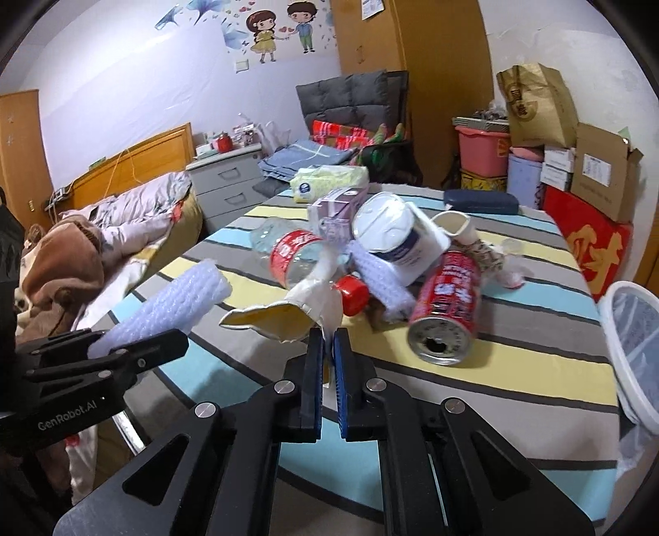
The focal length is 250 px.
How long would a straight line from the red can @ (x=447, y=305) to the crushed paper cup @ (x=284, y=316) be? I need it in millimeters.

101 millimeters

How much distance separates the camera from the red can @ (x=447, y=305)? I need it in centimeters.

14.8 centimeters

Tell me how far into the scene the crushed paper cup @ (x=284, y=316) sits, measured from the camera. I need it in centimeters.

12.4 centimeters

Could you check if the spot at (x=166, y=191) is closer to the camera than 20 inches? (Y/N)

N

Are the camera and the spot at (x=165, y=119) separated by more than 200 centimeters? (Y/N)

N

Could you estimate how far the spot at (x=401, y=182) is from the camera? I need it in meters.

0.925 meters

